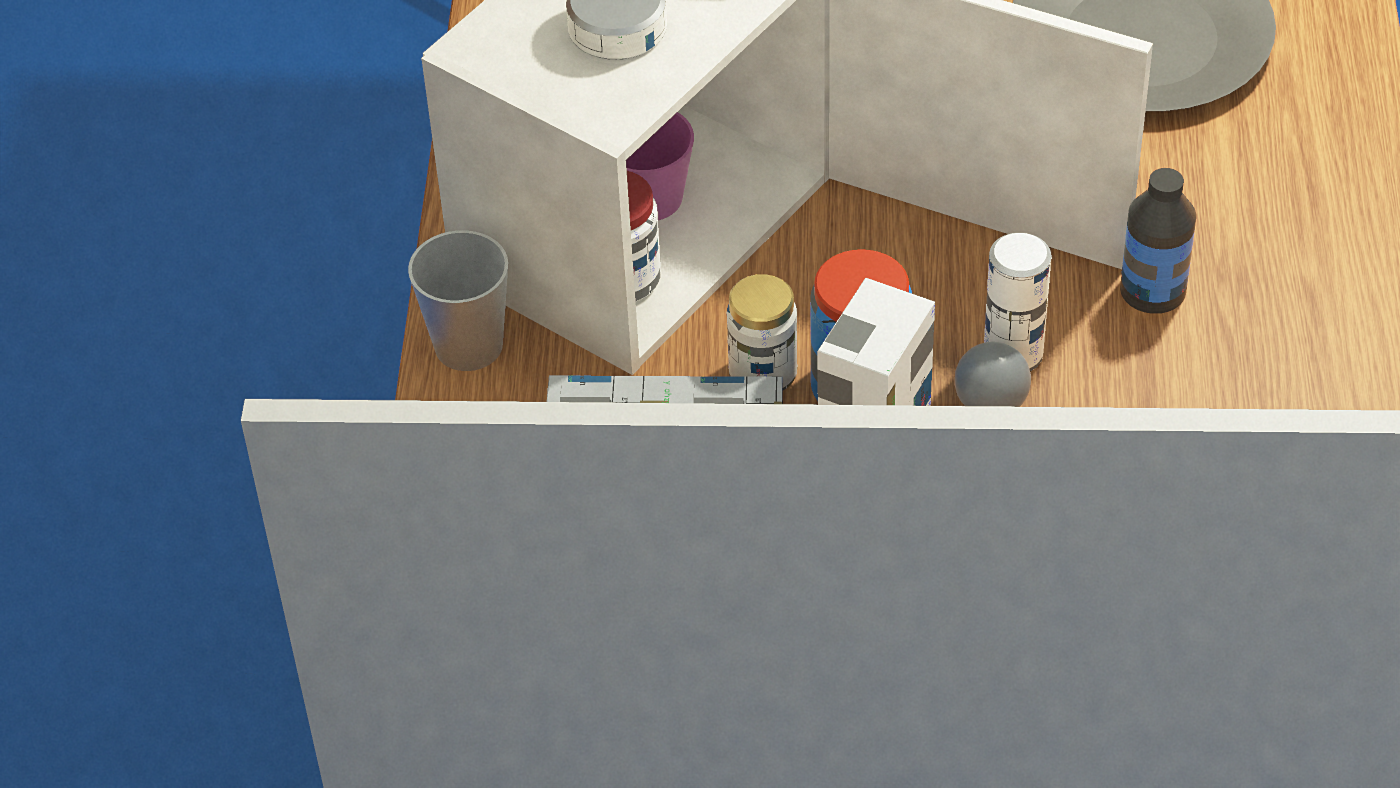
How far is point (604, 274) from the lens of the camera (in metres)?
2.578

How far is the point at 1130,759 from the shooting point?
2.287 meters

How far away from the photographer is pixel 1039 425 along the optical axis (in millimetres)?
2001

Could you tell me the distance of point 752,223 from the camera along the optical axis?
9.055 ft

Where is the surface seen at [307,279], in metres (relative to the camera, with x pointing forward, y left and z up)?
(4.035, 0.532, 0.155)

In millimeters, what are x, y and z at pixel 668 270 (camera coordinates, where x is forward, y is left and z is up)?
(2724, 29, 113)

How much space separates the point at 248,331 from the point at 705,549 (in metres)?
1.970

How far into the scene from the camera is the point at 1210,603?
2135 mm

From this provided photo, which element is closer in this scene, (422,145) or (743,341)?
(743,341)

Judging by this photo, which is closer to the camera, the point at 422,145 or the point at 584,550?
the point at 584,550

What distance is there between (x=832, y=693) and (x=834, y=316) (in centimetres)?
40.7

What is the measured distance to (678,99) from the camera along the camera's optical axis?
2.498 metres

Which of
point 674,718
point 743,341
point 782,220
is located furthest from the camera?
point 782,220

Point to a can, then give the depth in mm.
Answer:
(1018, 294), 2558 mm

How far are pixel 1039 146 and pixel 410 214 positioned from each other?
5.309 feet

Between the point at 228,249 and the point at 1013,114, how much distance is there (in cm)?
171.0

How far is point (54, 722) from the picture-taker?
3566mm

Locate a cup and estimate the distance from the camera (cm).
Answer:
(462, 296), 268.2 cm

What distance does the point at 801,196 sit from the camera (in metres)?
2.781
